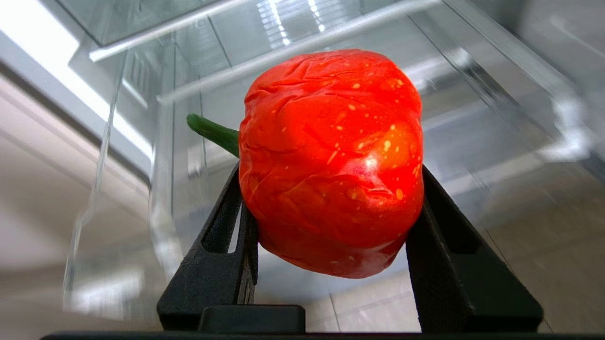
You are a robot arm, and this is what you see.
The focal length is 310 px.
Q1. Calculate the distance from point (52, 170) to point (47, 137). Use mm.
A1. Roughly 66 mm

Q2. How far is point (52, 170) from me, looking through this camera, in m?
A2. Roughly 0.434 m

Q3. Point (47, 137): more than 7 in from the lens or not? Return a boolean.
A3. True

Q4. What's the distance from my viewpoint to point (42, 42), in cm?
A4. Roughly 30.2 cm

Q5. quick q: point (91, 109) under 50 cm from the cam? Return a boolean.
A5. True

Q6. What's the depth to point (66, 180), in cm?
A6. Roughly 45.6 cm

